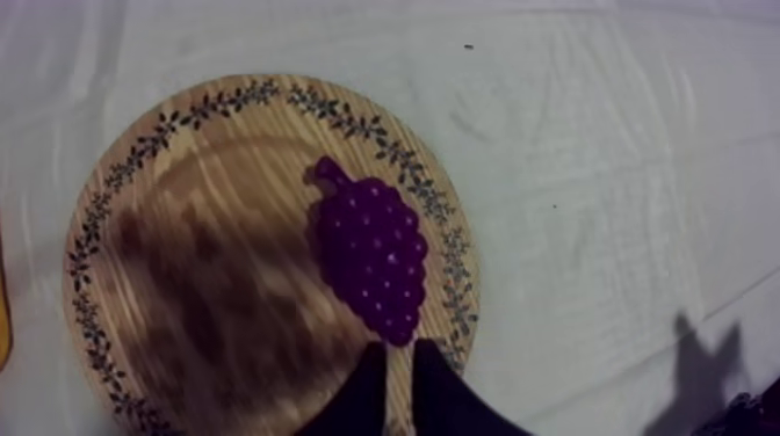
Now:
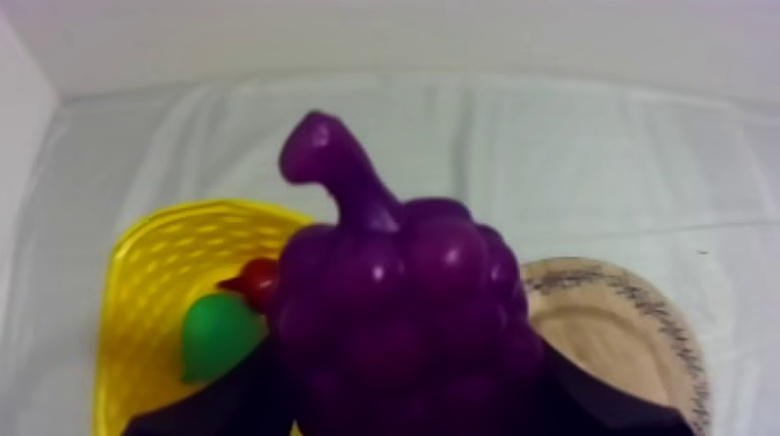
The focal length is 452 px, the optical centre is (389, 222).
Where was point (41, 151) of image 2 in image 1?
out of view
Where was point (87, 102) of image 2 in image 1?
out of view
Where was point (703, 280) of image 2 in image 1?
[433, 105]
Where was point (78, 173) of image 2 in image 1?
out of view
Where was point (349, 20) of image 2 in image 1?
out of view
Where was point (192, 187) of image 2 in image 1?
out of view
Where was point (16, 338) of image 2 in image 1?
out of view
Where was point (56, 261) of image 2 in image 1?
out of view
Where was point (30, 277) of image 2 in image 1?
out of view
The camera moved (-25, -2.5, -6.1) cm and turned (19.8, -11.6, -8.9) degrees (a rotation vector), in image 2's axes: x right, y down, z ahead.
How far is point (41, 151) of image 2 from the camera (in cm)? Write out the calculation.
Match in image 1: out of view, so can't triangulate
Depth ≈ 47.5 cm
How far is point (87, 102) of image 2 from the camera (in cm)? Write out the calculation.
Match in image 1: out of view, so can't triangulate
Depth ≈ 51.4 cm
